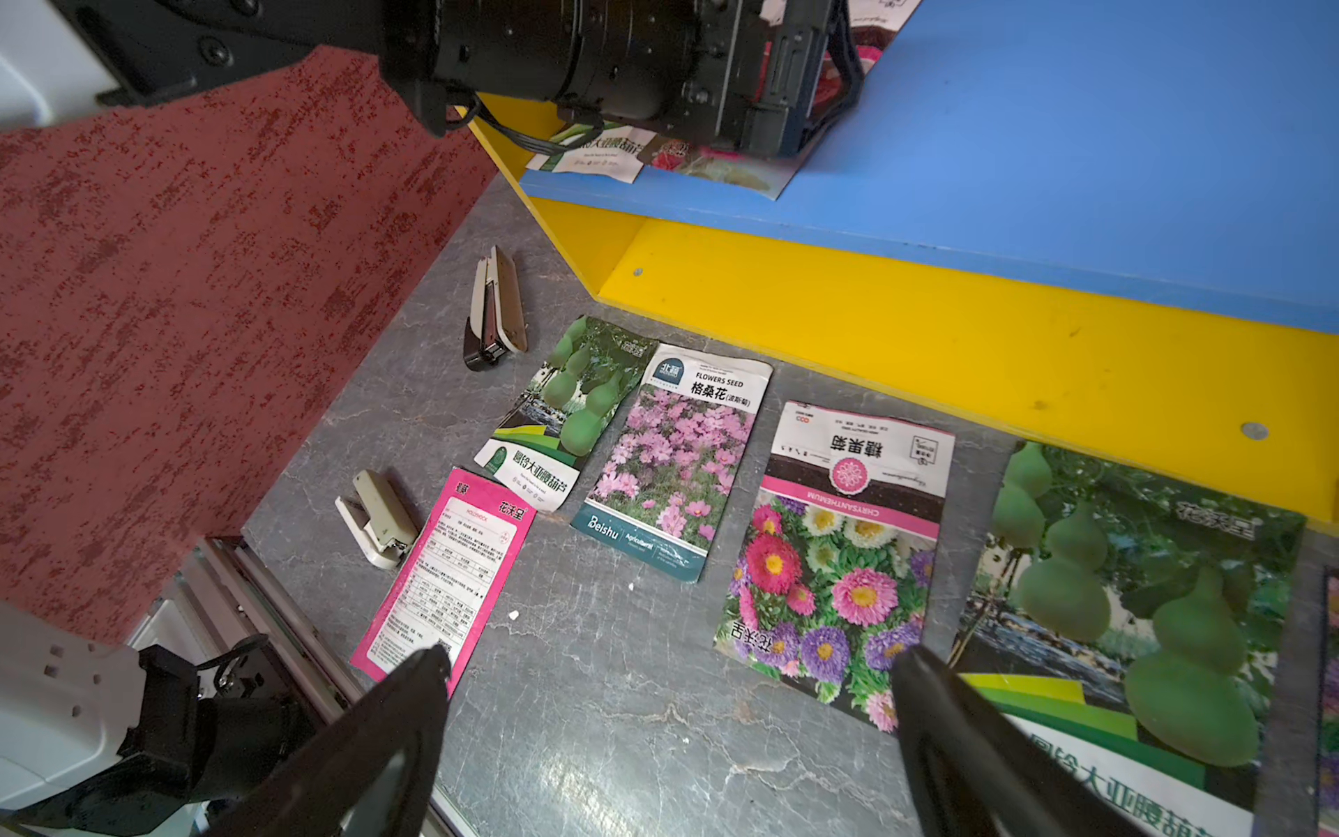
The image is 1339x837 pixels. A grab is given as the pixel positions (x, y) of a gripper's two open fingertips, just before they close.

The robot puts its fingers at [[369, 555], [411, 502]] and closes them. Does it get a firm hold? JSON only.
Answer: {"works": true}

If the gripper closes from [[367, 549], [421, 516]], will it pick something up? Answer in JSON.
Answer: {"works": true}

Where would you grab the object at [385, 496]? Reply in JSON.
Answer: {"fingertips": [[353, 553], [414, 483]]}

